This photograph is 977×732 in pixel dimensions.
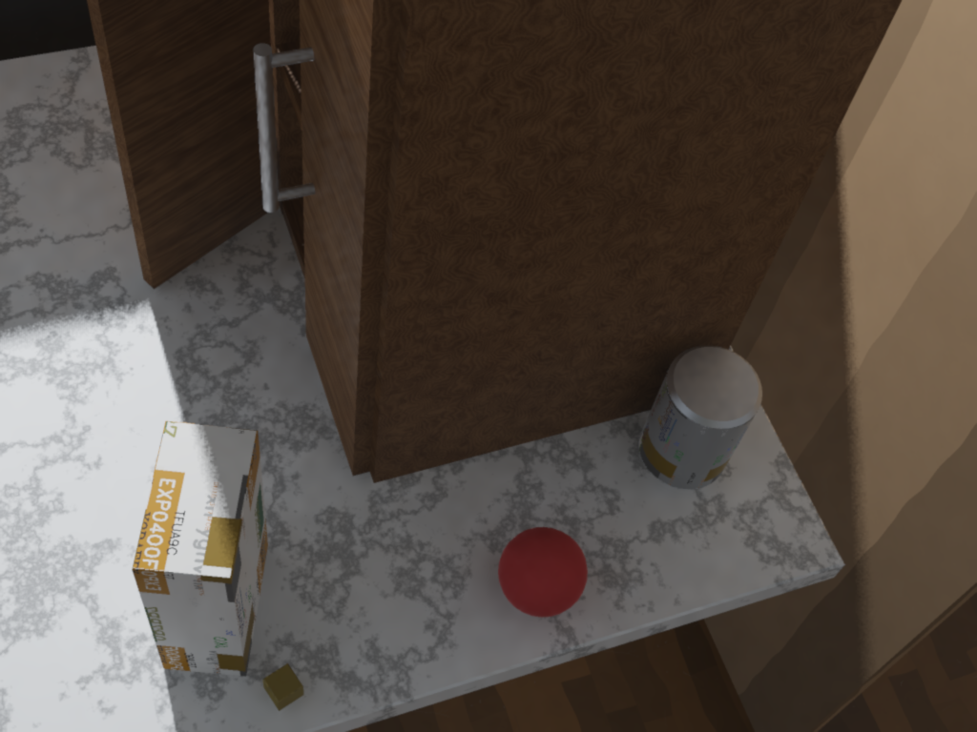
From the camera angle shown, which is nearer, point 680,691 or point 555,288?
point 555,288

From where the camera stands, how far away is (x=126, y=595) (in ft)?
3.096

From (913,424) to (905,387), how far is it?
3.7cm

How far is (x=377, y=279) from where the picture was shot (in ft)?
2.604

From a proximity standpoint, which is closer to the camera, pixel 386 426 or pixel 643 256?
pixel 643 256

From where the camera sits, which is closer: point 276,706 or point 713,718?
point 276,706

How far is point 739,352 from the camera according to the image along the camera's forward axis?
1557 millimetres

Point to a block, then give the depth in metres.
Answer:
[283,686], 0.900 metres

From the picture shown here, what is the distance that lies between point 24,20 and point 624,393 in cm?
69.0

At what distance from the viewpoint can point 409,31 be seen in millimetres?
611

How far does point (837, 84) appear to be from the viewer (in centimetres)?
77.0

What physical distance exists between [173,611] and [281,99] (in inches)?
16.76

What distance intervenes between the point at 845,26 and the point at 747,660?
119.5 centimetres

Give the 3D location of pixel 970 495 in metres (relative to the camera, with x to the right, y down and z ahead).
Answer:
(0.446, 0.120, 1.181)

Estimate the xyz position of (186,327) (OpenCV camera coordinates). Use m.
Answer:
(-0.253, -0.032, 1.072)

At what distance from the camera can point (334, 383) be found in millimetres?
990

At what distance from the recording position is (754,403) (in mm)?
962

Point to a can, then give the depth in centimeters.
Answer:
(699, 416), 95.1 centimeters

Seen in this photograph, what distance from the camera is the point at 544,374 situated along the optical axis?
957 millimetres
